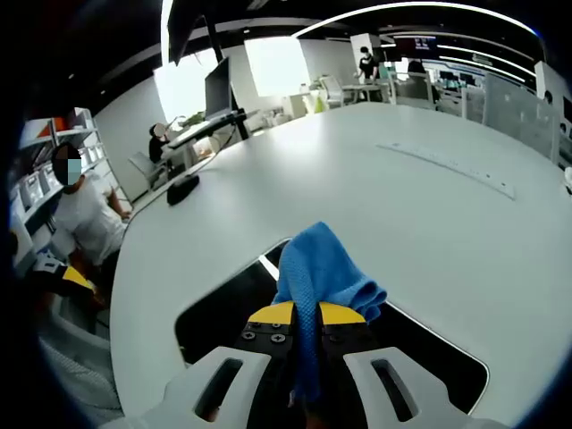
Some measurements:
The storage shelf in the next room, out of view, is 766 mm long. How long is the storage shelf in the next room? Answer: The storage shelf in the next room is 766 mm long.
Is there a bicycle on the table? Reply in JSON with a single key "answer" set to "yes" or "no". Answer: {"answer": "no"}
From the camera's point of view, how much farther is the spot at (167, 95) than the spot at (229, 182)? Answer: 2.363 meters
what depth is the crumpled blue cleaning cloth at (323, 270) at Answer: 0.122 meters
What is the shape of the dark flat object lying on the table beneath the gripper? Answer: Rectangular with rounded corners
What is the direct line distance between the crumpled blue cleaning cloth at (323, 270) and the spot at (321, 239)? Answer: 0.026 meters
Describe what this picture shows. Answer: A gripper holds a blue cloth over a dark flat panel on a white table in an office, with people and a monitor in the background.
